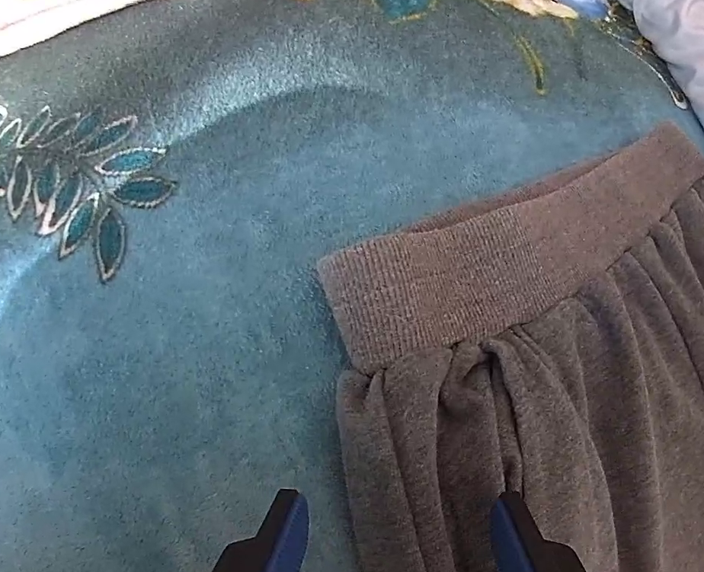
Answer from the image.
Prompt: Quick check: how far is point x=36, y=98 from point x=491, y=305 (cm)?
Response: about 22 centimeters

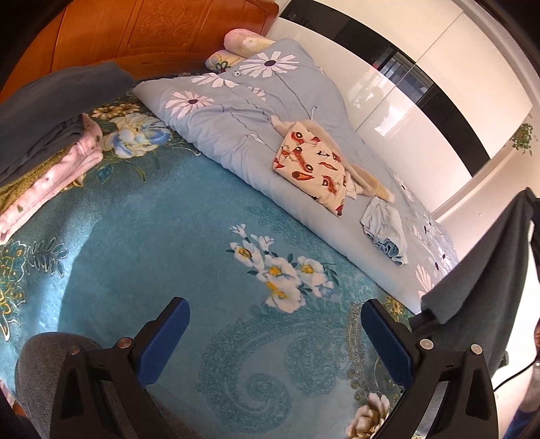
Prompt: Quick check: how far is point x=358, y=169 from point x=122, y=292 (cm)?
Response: about 82 centimeters

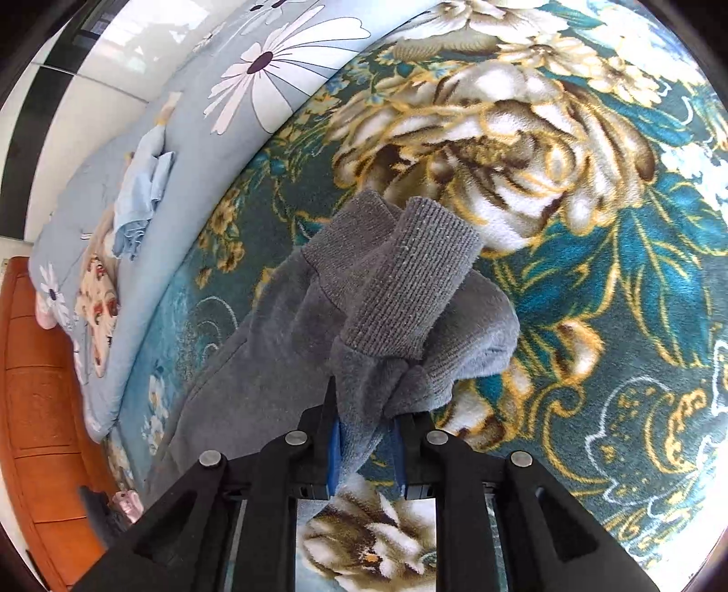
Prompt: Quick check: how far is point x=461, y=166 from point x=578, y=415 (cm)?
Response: about 16 centimeters

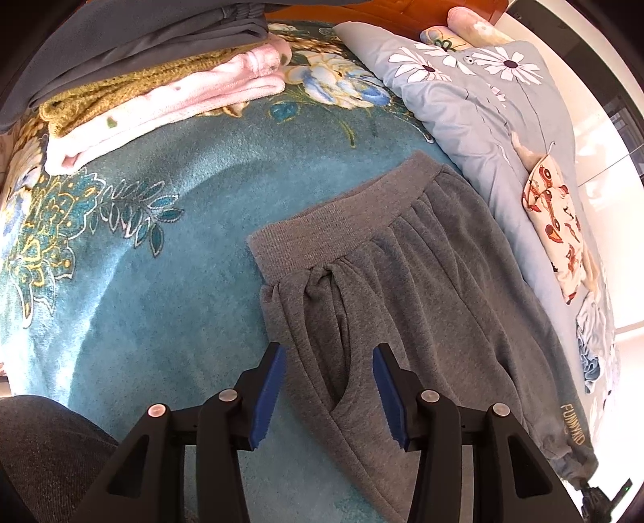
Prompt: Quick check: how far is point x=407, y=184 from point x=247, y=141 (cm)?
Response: about 18 centimeters

